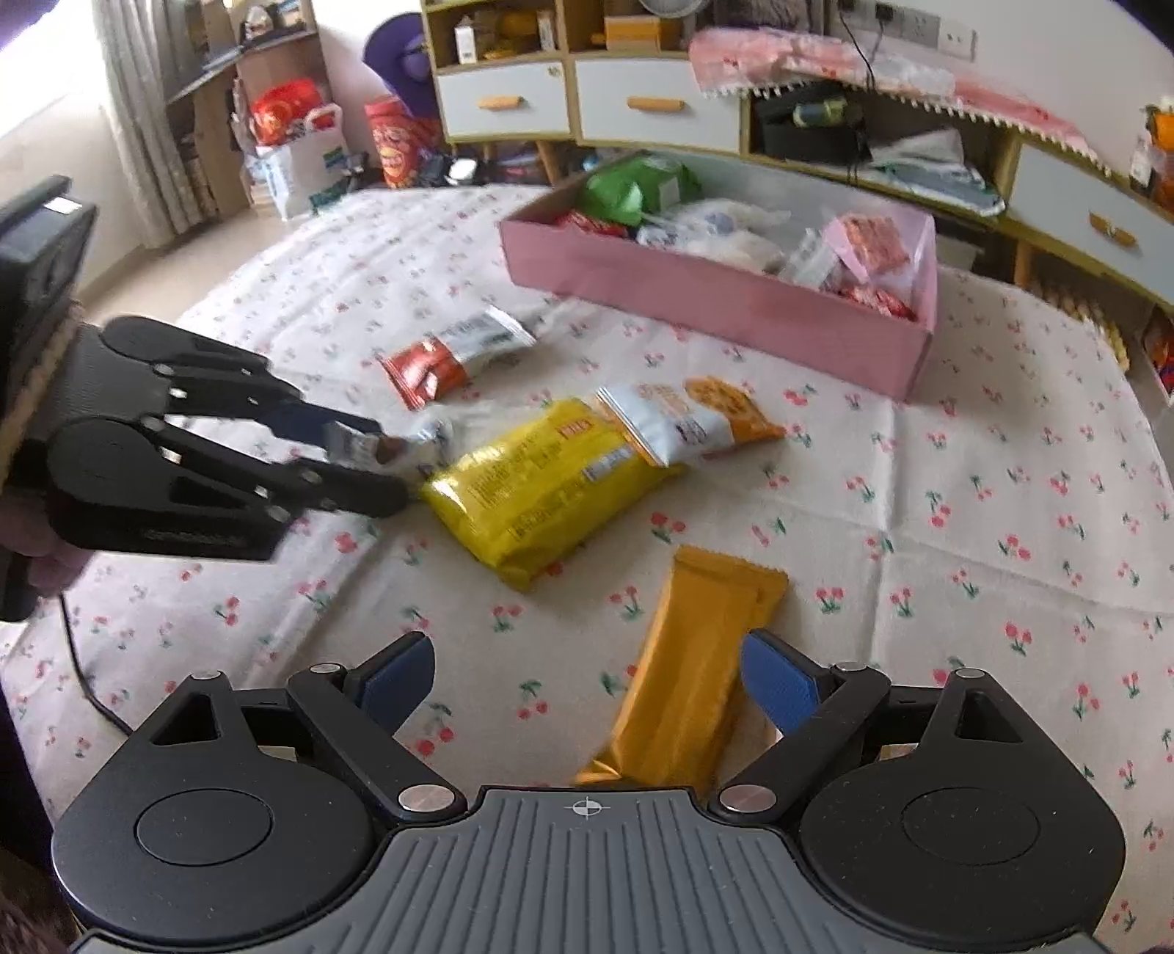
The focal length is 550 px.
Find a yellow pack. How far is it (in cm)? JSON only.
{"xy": [536, 492], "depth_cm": 19.7}
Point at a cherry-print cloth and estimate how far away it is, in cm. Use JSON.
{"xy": [992, 525], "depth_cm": 19.1}
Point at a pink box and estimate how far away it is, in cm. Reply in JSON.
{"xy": [837, 336], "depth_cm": 24.0}
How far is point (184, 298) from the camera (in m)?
1.34
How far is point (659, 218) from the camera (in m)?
0.33
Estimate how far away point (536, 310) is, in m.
0.30
